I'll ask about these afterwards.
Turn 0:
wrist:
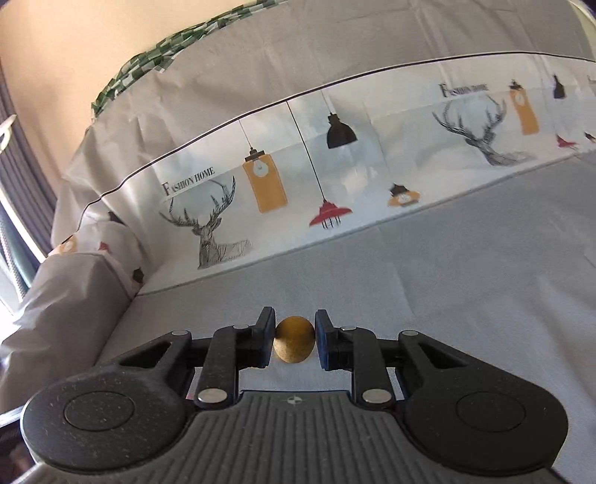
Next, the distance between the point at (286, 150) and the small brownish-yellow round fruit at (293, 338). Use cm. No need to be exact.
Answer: About 44 centimeters.
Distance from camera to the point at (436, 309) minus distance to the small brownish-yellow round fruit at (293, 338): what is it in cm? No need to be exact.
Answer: About 14 centimeters.
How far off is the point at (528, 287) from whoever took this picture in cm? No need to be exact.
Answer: About 23 centimeters.
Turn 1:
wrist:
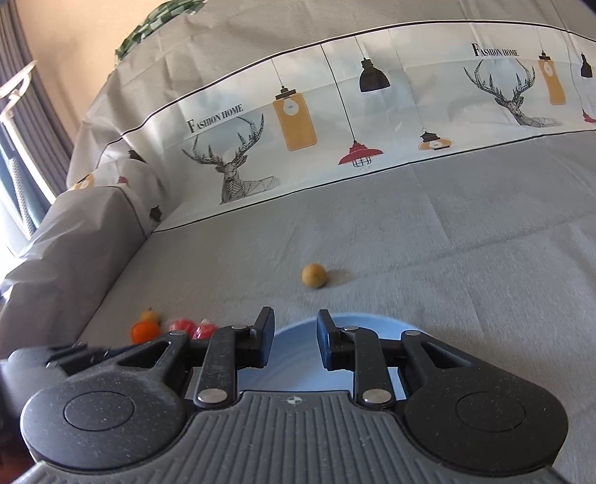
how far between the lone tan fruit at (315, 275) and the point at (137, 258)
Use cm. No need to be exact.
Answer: About 36 centimeters.
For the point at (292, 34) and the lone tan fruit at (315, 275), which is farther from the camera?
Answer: The point at (292, 34).
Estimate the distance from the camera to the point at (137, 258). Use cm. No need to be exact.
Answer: About 46 centimeters.
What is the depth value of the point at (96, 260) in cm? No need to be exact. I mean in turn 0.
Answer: About 42 centimeters.
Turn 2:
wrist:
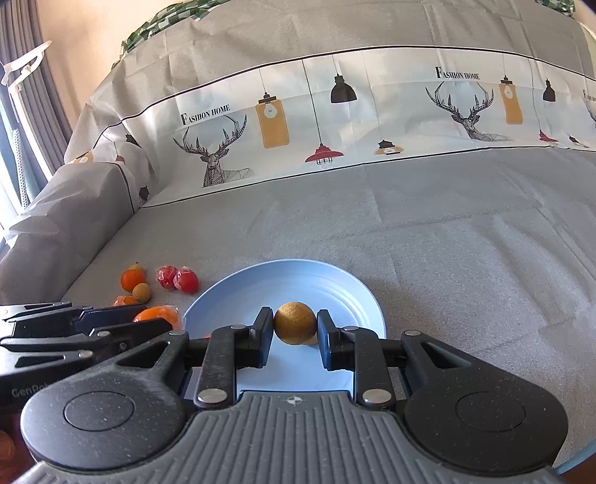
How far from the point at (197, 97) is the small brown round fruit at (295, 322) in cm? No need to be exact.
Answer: About 63 centimeters.
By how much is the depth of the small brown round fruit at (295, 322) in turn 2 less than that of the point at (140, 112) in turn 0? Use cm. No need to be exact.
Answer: 35 centimeters.
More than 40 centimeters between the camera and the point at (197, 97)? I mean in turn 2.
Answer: Yes.
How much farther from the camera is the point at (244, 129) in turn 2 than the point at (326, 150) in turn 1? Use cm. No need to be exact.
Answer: 10 centimeters.
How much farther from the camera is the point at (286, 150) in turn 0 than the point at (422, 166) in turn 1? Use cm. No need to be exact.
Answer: 12 centimeters.
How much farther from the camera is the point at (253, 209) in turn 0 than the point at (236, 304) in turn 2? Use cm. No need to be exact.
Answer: 25 centimeters.
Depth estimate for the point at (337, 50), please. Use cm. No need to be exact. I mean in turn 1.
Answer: About 41 centimeters.
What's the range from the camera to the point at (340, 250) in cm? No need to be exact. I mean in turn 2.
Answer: About 34 centimeters.
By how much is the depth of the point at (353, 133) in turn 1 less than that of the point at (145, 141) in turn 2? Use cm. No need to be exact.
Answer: 12 centimeters.
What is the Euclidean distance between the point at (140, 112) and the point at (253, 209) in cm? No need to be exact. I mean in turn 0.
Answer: About 34 centimeters.
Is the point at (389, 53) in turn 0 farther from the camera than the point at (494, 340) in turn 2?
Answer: Yes.
